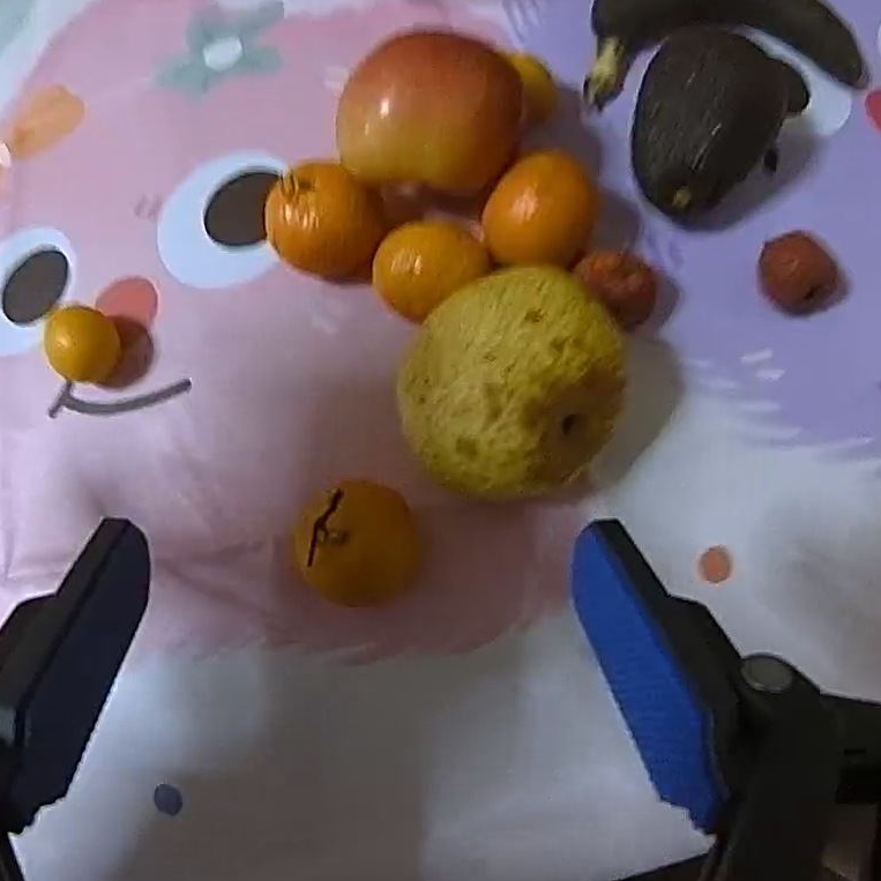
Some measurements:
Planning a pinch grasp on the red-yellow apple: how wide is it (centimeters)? 6.1 cm
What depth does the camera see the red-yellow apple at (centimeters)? 21.6 cm
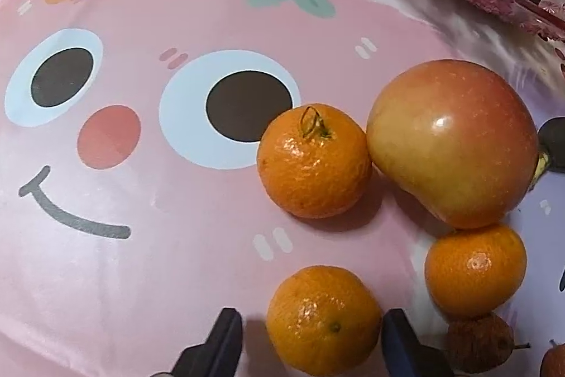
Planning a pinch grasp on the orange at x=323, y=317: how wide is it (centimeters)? 3.8 cm
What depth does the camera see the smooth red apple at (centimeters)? 9.6 cm
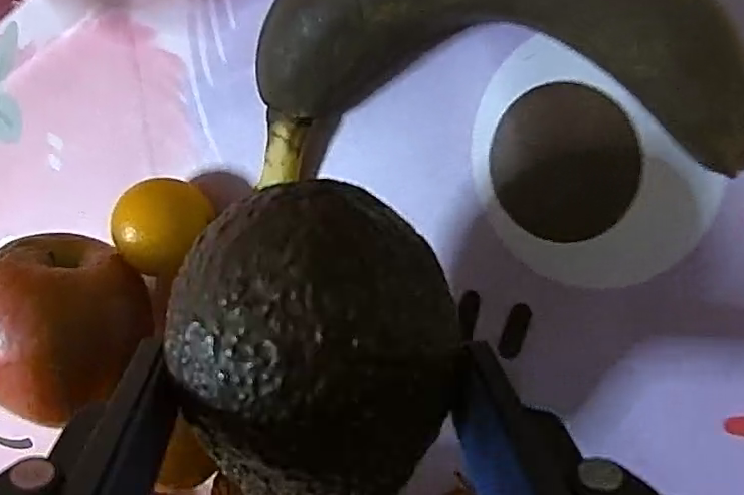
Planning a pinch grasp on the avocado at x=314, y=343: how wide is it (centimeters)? 5.8 cm
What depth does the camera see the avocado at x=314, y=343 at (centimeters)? 9.6 cm
